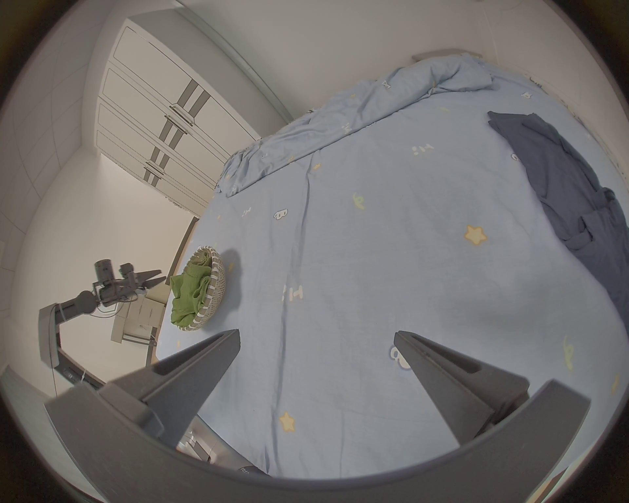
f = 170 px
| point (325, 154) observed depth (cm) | 51.6 |
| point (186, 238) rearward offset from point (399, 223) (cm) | 271.1 |
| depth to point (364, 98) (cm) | 46.1 |
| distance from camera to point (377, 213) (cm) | 31.0 |
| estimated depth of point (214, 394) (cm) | 31.6 |
